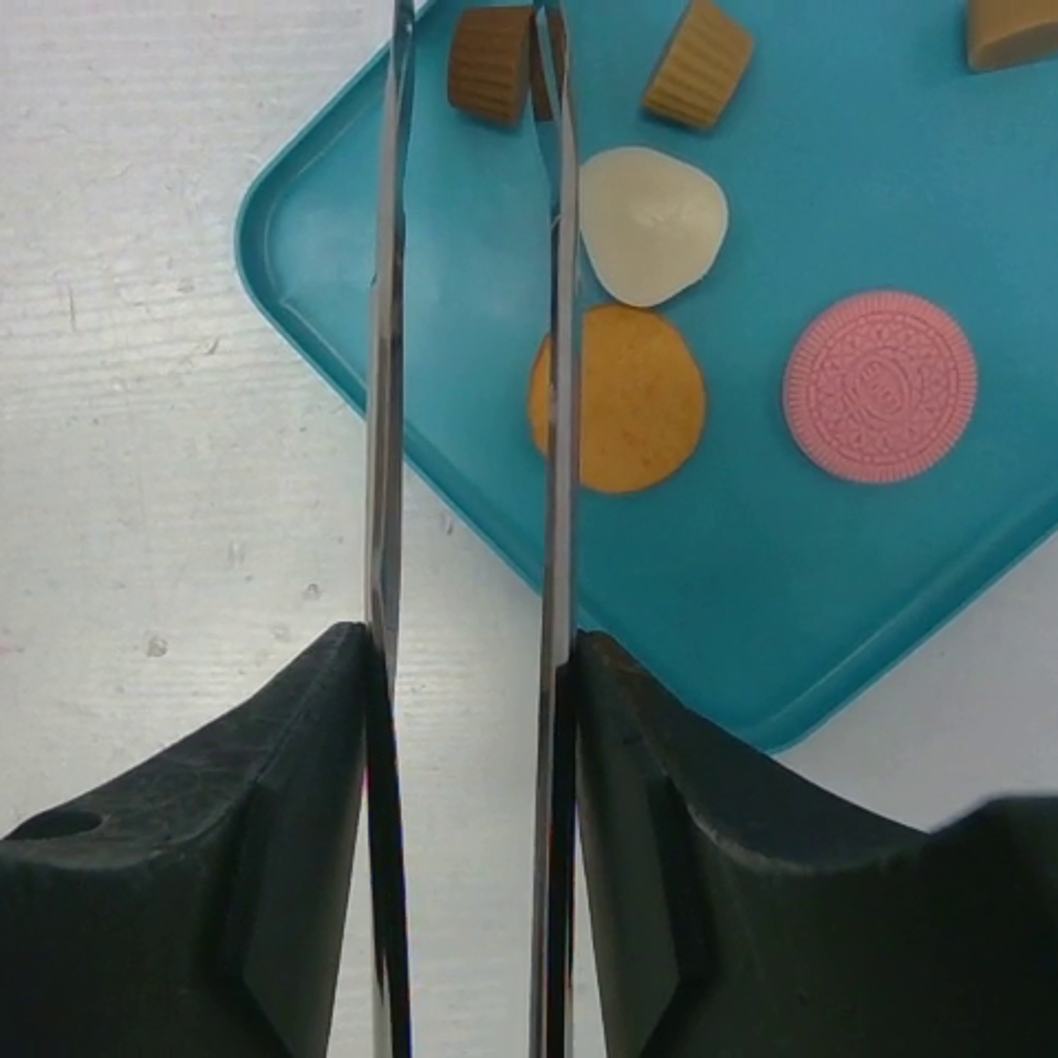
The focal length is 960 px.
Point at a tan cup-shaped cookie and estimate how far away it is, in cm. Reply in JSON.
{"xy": [492, 62], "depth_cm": 20.5}
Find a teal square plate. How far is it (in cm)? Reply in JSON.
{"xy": [1056, 199], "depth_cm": 22.2}
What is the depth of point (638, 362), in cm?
22.0
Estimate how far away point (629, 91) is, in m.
0.220
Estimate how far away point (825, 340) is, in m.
0.221
